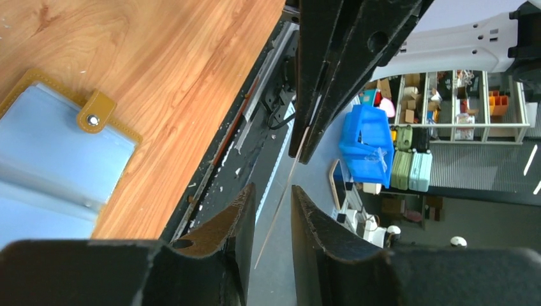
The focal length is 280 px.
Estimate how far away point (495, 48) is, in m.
0.345
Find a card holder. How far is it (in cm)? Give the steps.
Location: (68, 146)
Opposite edges: (45, 193), (80, 95)
Span in the image = sqrt((80 - 45)**2 + (193 - 95)**2) = 104 px
Actual span ~ 8.5 cm
Depth = focal length * actual span / span in the image = 280 * 8.5 / 104 = 22.9 cm
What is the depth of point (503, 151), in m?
3.968
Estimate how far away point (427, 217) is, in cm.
473.5
